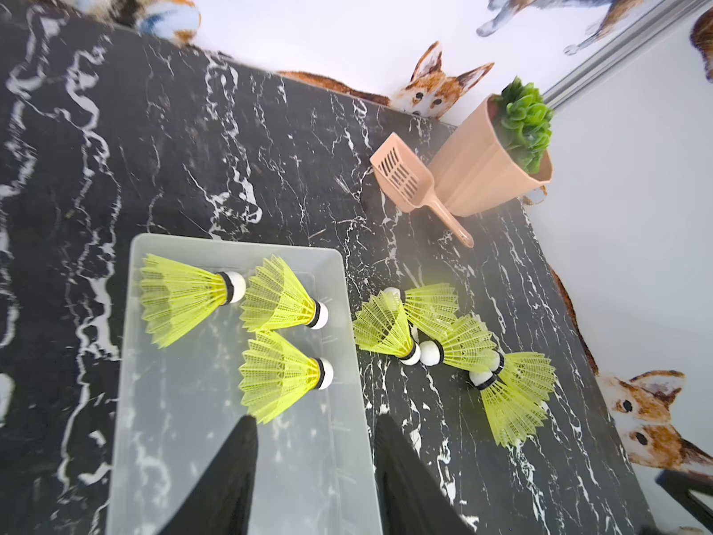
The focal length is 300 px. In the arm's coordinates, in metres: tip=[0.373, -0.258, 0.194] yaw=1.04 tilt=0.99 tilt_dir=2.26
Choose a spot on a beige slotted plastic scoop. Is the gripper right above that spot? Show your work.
Beige slotted plastic scoop: at (406, 181)
Where the gripper would land: (213, 419)
Gap right in the picture: about 0.241 m
Gap up in the picture: about 0.301 m
Picture right, in the arm's axes = (cos(yaw), sin(yaw)) = (cos(1.04), sin(1.04)) = (0.506, 0.862)
Picture up, in the arm's axes = (-sin(yaw), cos(yaw)) = (-0.862, 0.506)
Move = gap right * picture right + gap up * picture up = 0.241 * (0.506, 0.862) + 0.301 * (-0.862, 0.506) = (-0.138, 0.360) m
Goal = tip + move = (0.373, -0.258) + (-0.138, 0.360) = (0.235, 0.102) m
Distance to move = sqrt((-0.138)^2 + 0.360^2) = 0.386 m
Lined up (within 0.02 m)? 0.386 >= 0.02, so no
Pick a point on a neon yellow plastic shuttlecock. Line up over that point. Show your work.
Neon yellow plastic shuttlecock: at (183, 292)
Where the gripper would land: (213, 419)
Gap right in the picture: about -0.041 m
Gap up in the picture: about 0.076 m
Picture right, in the arm's axes = (cos(yaw), sin(yaw)) = (cos(1.04), sin(1.04)) = (0.506, 0.862)
Picture up, in the arm's axes = (-sin(yaw), cos(yaw)) = (-0.862, 0.506)
Move = gap right * picture right + gap up * picture up = -0.041 * (0.506, 0.862) + 0.076 * (-0.862, 0.506) = (-0.086, 0.003) m
Goal = tip + move = (0.373, -0.258) + (-0.086, 0.003) = (0.287, -0.255) m
Distance to move = sqrt((-0.086)^2 + 0.003^2) = 0.086 m
Lined up to begin with (within 0.02 m)? 0.086 >= 0.02, so no
